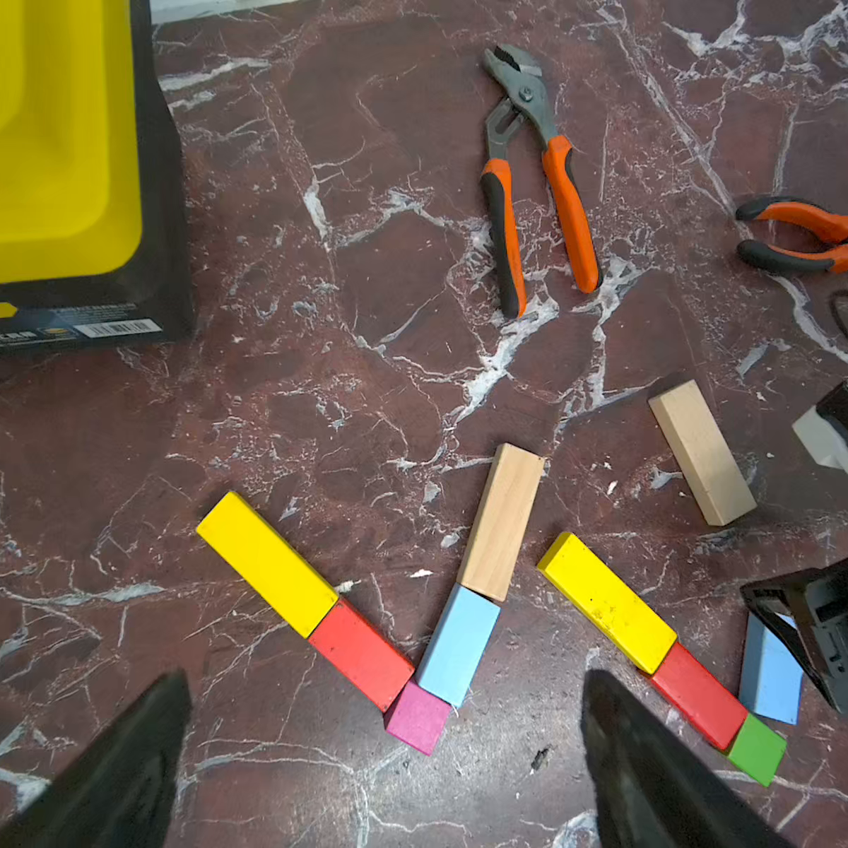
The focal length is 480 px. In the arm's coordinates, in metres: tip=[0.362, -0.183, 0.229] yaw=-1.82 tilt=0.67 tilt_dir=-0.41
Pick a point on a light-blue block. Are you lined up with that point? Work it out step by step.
Light-blue block: pixel (466, 625)
Spot straight below the gripper: (342, 575)
Offset right in the image ≈ 0.075 m
Offset up in the image ≈ -0.027 m
Image right, in the arm's axes = (cos(yaw), sin(yaw)) = (cos(-1.82), sin(-1.82)) = (-0.247, -0.969)
Image up, in the arm's axes = (-sin(yaw), cos(yaw)) = (0.969, -0.247)
Move = offset right × image right + offset up × image up = 0.075 × (-0.247, -0.969) + (-0.027) × (0.969, -0.247) = (-0.045, -0.066) m
Target = tip + move = (0.362, -0.183) + (-0.045, -0.066) = (0.317, -0.249) m
Distance to move = √((-0.045)² + (-0.066)²) = 0.080 m
Lined up (within 0.02 m)? 0.080 ≥ 0.02, so no
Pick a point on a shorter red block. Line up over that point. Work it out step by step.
Shorter red block: pixel (682, 678)
Spot straight below the gripper: (342, 575)
Offset right in the image ≈ 0.214 m
Offset up in the image ≈ -0.061 m
Image right, in the arm's axes = (cos(yaw), sin(yaw)) = (cos(-1.82), sin(-1.82)) = (-0.247, -0.969)
Image up, in the arm's axes = (-sin(yaw), cos(yaw)) = (0.969, -0.247)
Move = offset right × image right + offset up × image up = 0.214 × (-0.247, -0.969) + (-0.061) × (0.969, -0.247) = (-0.112, -0.192) m
Target = tip + move = (0.362, -0.183) + (-0.112, -0.192) = (0.250, -0.375) m
Distance to move = √((-0.112)² + (-0.192)²) = 0.222 m
Lined up before the move (within 0.02 m)? 0.222 ≥ 0.02, so no
